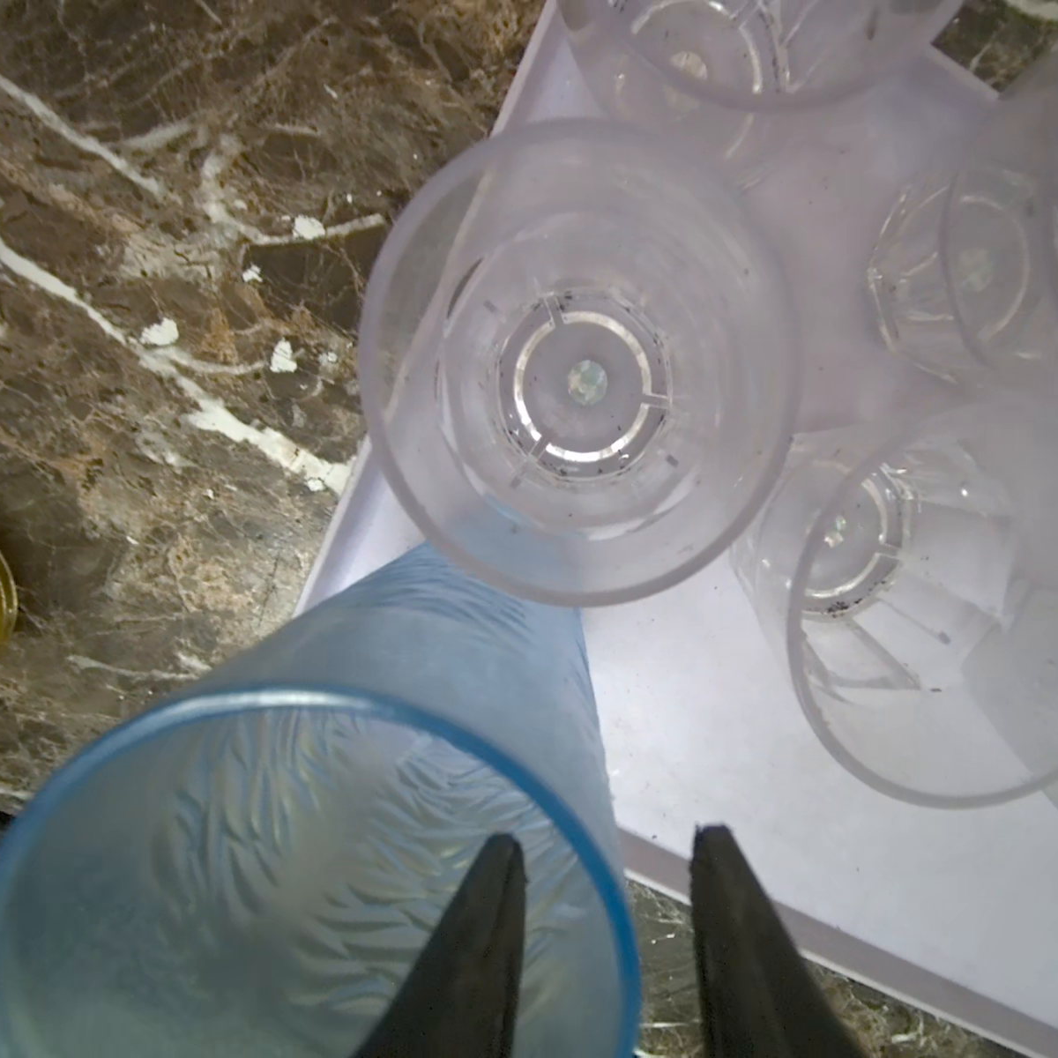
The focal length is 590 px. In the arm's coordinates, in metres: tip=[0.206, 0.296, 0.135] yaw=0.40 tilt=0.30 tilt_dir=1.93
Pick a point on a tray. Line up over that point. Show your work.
Tray: pixel (972, 912)
Spot straight below the gripper: (603, 863)
Error right in the picture ≈ 0.153 m
Error up in the picture ≈ -0.121 m
Picture right, in the arm's axes = (cos(yaw), sin(yaw)) = (cos(0.40), sin(0.40)) = (0.921, 0.389)
Picture up, in the arm's axes = (-sin(yaw), cos(yaw)) = (-0.389, 0.921)
Move = error right × picture right + error up × picture up = 0.153 × (0.921, 0.389) + (-0.121) × (-0.389, 0.921) = (0.188, -0.052) m
Target = tip + move = (0.206, 0.296) + (0.188, -0.052) = (0.394, 0.244) m
Distance to move = √(0.188² + (-0.052)²) = 0.195 m
Lined up before moving (within 0.02 m)? 0.195 ≥ 0.02, so no
